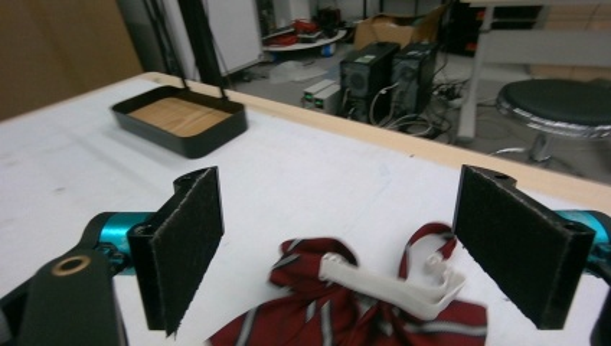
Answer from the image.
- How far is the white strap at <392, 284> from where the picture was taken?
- About 0.180 metres.
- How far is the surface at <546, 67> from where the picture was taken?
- About 2.088 metres.
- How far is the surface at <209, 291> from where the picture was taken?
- About 0.219 metres.
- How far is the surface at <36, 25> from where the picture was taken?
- About 1.501 metres.
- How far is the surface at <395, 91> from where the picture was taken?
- About 1.690 metres.
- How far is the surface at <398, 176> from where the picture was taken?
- About 0.303 metres.
